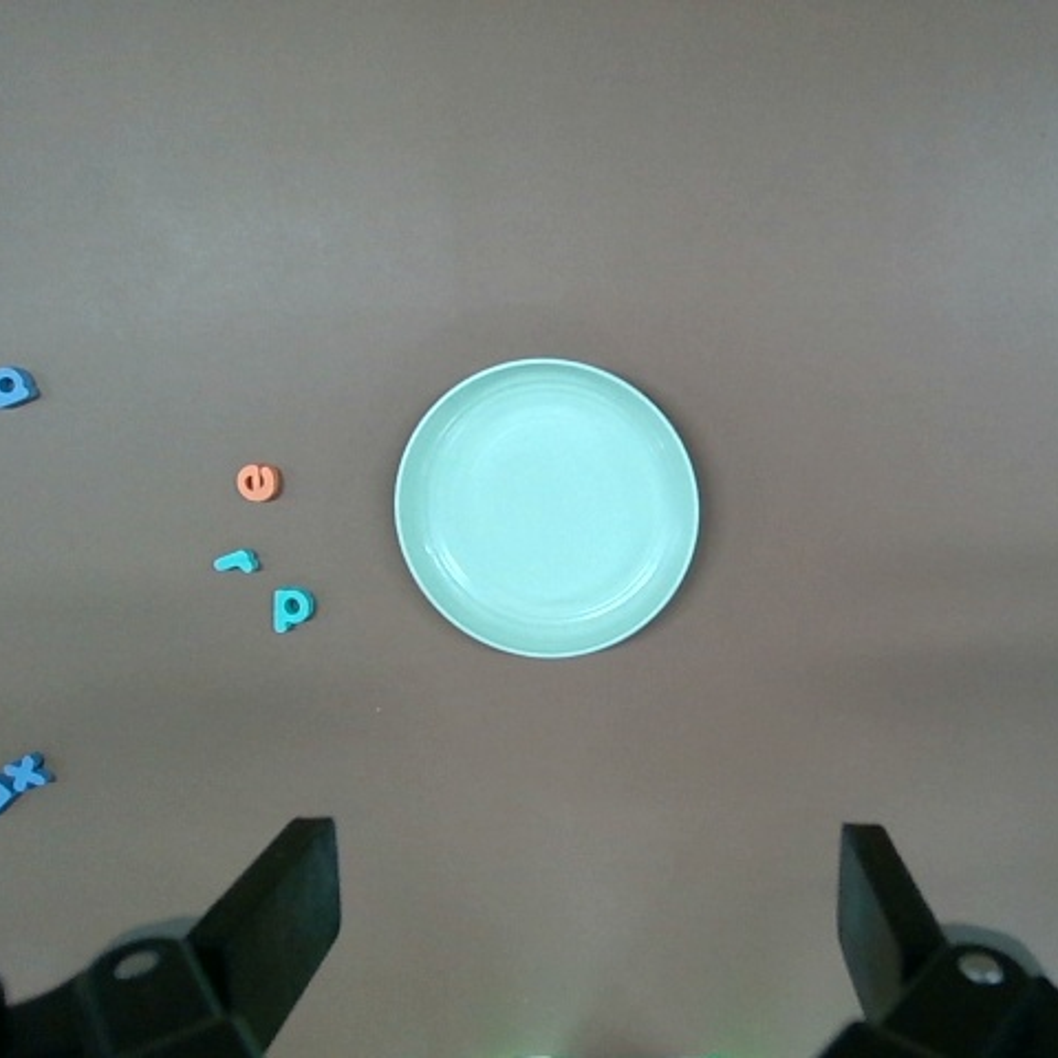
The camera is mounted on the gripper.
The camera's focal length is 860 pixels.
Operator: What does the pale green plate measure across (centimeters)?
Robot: 20.0 cm.
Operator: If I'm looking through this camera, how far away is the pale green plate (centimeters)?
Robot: 58.0 cm.
